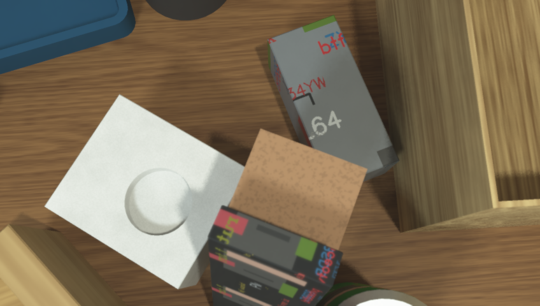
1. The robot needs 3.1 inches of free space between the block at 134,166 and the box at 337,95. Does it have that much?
Nope
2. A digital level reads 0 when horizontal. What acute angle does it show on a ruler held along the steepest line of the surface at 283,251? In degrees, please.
15°
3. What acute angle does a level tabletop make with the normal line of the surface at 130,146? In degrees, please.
90°
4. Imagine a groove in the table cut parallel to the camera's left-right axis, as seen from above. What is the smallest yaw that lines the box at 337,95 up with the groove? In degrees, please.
69°
